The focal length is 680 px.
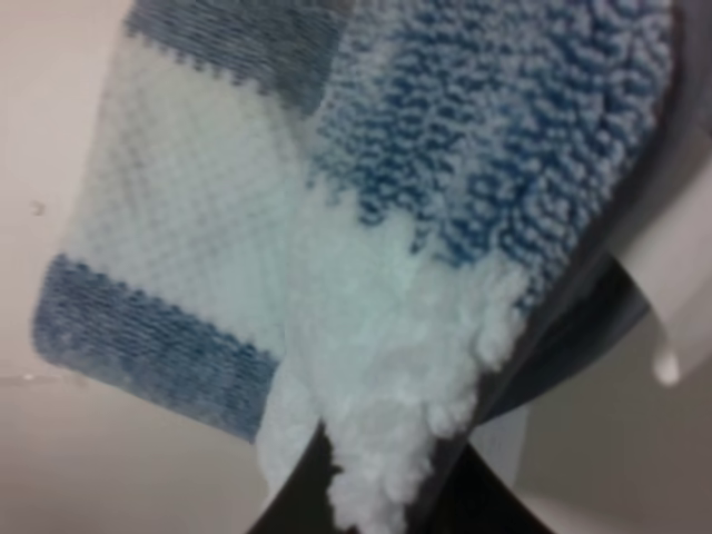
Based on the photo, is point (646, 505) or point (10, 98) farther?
point (10, 98)

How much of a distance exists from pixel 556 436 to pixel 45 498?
22.9 centimetres

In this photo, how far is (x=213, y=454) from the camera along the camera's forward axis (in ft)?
0.96

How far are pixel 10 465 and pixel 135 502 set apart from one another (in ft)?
0.22

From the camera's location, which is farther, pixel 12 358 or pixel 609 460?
pixel 12 358

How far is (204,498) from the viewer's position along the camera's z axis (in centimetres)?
29.3

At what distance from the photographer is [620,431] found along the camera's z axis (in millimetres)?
267

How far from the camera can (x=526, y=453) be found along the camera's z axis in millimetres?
273

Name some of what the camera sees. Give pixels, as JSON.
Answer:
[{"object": "terry cloth", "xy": [378, 223]}]

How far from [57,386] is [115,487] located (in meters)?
0.05

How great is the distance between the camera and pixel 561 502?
27.1cm

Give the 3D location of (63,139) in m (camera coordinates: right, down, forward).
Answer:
(-0.131, -0.057, 0.303)

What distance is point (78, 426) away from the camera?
0.31 meters

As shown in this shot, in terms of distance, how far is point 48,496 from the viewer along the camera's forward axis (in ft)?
1.02

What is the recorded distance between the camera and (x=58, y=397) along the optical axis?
310 mm

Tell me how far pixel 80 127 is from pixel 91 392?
4.63 inches

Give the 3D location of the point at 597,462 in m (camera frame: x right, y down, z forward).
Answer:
(0.094, 0.077, 0.269)
